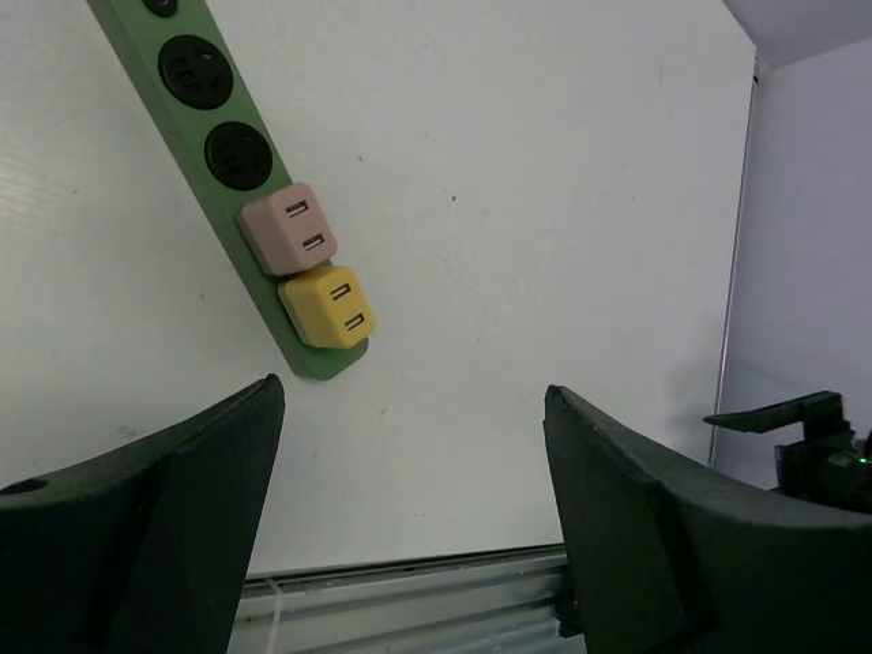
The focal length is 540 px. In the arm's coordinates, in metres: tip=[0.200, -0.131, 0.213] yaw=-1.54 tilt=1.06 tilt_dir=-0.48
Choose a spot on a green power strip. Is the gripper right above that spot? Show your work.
Green power strip: pixel (138, 26)
Where the gripper would land: (193, 353)
Offset right in the picture ≈ -0.036 m
Offset up in the picture ≈ 0.161 m
Picture right, in the arm's axes = (cos(yaw), sin(yaw)) = (cos(-1.54), sin(-1.54)) = (0.031, -1.000)
Picture up, in the arm's axes = (-sin(yaw), cos(yaw)) = (1.000, 0.031)
Move = offset right × picture right + offset up × picture up = -0.036 × (0.031, -1.000) + 0.161 × (1.000, 0.031) = (0.160, 0.041) m
New position = tip + move = (0.200, -0.131) + (0.160, 0.041) = (0.360, -0.090) m
Distance to move = √(0.160² + 0.041²) = 0.165 m
Lined up (within 0.02 m)? 0.165 ≥ 0.02, so no
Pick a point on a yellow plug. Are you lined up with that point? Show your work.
Yellow plug: pixel (324, 303)
Where the gripper would land: (193, 353)
Offset right in the picture ≈ 0.041 m
Offset up in the picture ≈ 0.029 m
Picture right, in the arm's axes = (cos(yaw), sin(yaw)) = (cos(-1.54), sin(-1.54)) = (0.031, -1.000)
Picture up, in the arm's axes = (-sin(yaw), cos(yaw)) = (1.000, 0.031)
Move = offset right × picture right + offset up × picture up = 0.041 × (0.031, -1.000) + 0.029 × (1.000, 0.031) = (0.030, -0.040) m
New position = tip + move = (0.200, -0.131) + (0.030, -0.040) = (0.230, -0.171) m
Distance to move = √(0.030² + (-0.040)²) = 0.050 m
Lined up (within 0.02 m)? 0.050 ≥ 0.02, so no
